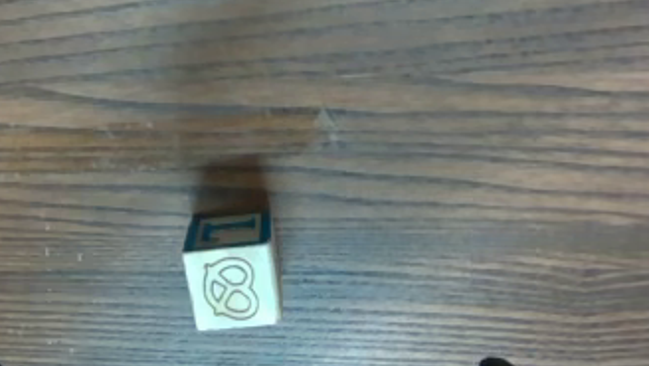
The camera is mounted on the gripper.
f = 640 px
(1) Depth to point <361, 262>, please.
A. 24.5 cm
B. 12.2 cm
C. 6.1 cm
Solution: A. 24.5 cm
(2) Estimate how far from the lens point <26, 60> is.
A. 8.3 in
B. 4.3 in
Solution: A. 8.3 in
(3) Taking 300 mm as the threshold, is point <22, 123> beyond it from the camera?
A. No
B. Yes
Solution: A. No
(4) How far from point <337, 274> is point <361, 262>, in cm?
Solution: 1.0 cm.
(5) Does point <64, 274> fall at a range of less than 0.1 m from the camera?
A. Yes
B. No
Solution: B. No
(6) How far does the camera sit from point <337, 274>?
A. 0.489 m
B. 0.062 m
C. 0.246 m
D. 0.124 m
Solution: C. 0.246 m
